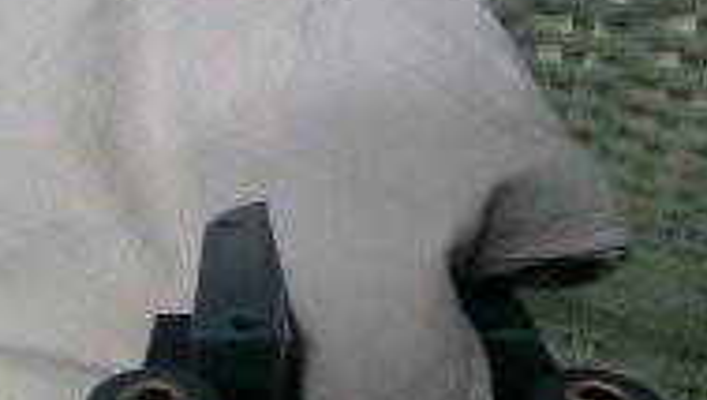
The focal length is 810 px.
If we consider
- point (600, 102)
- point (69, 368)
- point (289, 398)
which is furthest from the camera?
point (600, 102)

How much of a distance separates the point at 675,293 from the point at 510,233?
0.138m

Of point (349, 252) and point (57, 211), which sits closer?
point (349, 252)

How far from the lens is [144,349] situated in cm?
12.7

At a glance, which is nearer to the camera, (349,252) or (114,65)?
(349,252)

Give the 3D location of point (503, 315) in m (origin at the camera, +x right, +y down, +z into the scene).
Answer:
(0.015, 0.012, 0.085)

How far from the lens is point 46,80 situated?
143 mm

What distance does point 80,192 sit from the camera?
0.453 feet

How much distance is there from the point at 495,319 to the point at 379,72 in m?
0.030

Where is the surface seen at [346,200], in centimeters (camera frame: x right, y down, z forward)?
(-0.1, 0.0, 8.5)

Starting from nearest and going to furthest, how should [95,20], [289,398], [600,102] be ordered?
[289,398], [95,20], [600,102]

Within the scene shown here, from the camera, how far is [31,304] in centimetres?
13.6

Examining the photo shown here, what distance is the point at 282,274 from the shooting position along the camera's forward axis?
8.8 cm

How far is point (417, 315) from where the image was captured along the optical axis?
79 mm

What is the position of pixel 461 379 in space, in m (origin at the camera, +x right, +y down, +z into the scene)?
(0.010, 0.017, 0.079)

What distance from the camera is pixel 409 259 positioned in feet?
0.266

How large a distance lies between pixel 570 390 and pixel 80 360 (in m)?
0.082

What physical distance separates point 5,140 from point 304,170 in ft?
0.267

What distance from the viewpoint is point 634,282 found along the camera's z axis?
0.708 feet

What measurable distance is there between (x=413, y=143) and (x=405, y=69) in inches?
0.40

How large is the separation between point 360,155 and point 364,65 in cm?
1.2

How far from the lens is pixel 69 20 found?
0.146m
